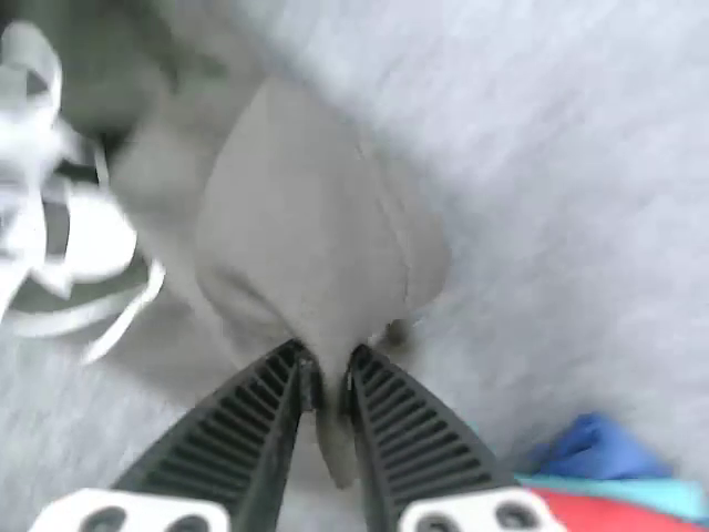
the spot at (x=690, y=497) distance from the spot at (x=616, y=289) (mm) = 113
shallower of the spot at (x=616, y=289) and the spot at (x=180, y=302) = spot at (x=180, y=302)
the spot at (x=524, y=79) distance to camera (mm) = 250
